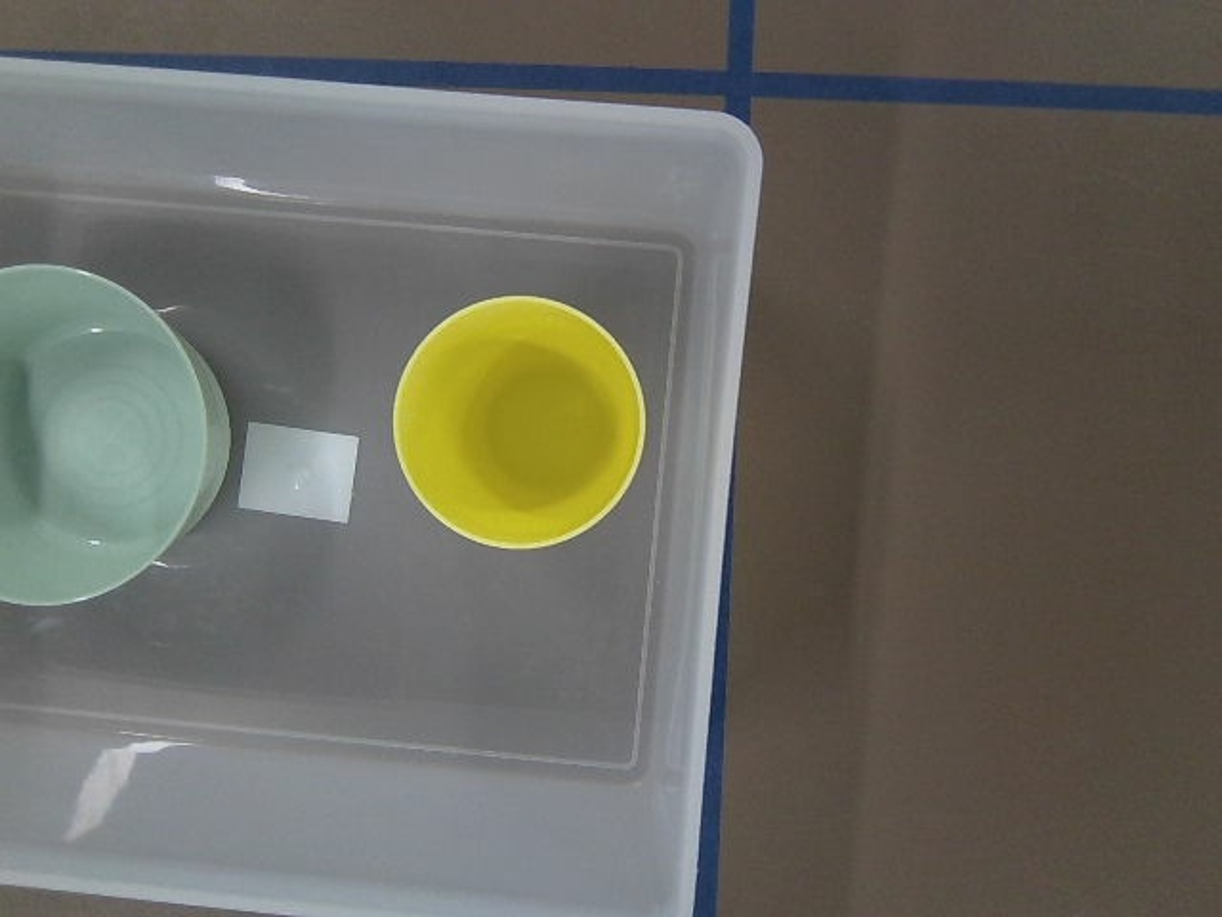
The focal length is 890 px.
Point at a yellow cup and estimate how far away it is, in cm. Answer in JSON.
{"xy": [520, 402], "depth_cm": 34.8}
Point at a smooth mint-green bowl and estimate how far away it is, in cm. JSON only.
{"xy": [111, 409], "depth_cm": 35.4}
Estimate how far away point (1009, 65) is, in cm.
34.7
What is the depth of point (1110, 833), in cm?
34.8
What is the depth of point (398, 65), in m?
0.353
